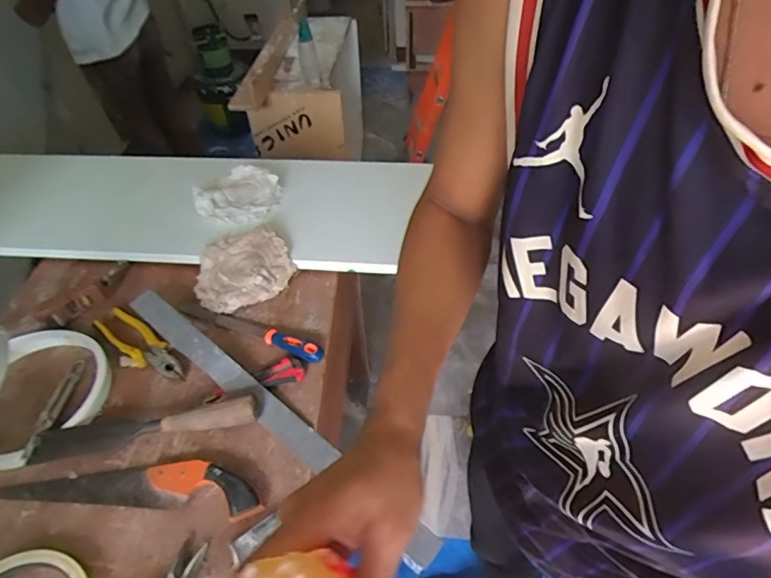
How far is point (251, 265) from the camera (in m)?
0.887
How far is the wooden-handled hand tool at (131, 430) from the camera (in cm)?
68.4
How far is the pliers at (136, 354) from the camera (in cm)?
82.4
